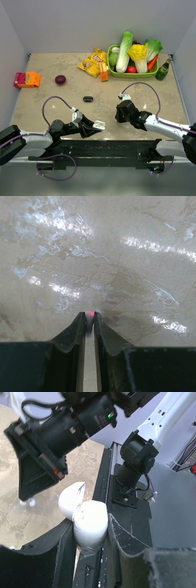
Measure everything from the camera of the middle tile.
Q: How far off is the tiny earbud @ <89, 314> from whoever took this picture? Reply in plain English.
A: 18.6 cm or so.
Q: Tell me the distance from the viewpoint to the surface at <87, 215>. Reply in plain English.
A: About 17.0 cm.
Q: What depth would a depth sensor at the camera report for the surface at <32, 259>? Reply in plain English.
A: Estimated at 19.1 cm.
Q: Can you tell how far the surface at <47, 319> is from the camera? Reply in plain English.
A: The camera is 20.0 cm from the surface at <47, 319>.
